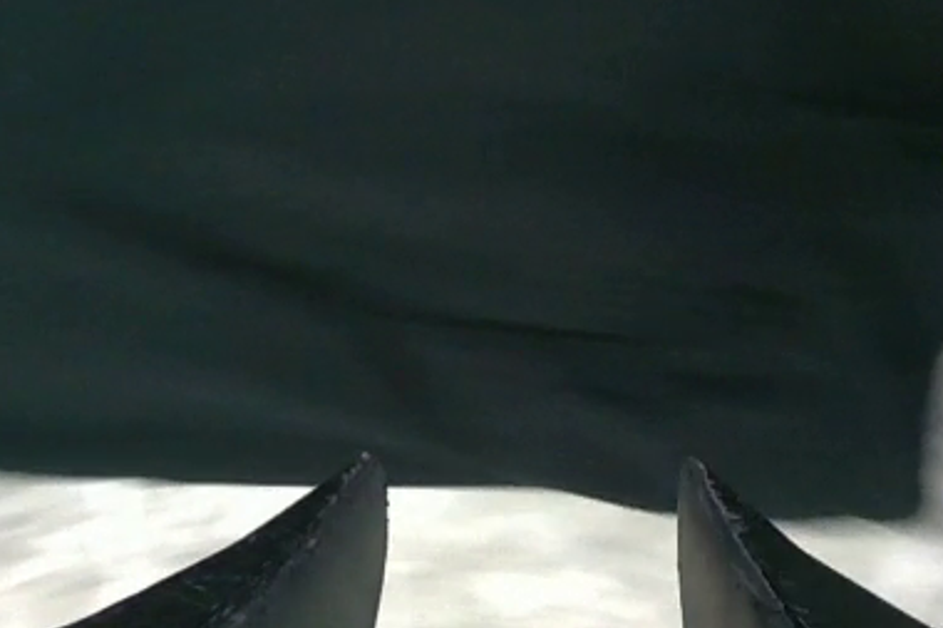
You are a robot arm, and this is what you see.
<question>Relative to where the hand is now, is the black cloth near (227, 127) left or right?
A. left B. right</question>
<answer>A. left</answer>
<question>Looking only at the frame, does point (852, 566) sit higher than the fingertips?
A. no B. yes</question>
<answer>A. no</answer>
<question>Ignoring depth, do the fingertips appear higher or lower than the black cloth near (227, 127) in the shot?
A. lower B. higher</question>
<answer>A. lower</answer>
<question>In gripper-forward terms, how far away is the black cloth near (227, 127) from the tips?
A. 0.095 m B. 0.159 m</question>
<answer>A. 0.095 m</answer>
